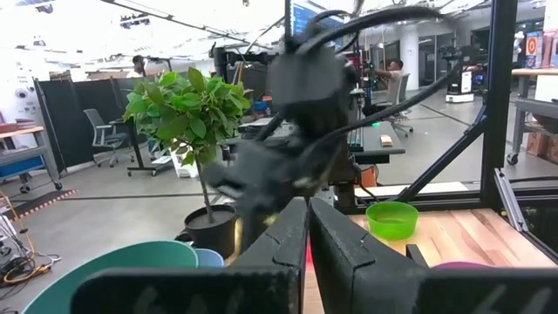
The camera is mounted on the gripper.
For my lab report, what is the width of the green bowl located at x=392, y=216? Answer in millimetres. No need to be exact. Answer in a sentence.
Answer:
The green bowl located at x=392, y=216 has a width of 104 mm.
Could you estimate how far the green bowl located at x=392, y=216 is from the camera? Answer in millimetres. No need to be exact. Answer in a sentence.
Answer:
From where the picture was taken, the green bowl located at x=392, y=216 is about 693 mm away.
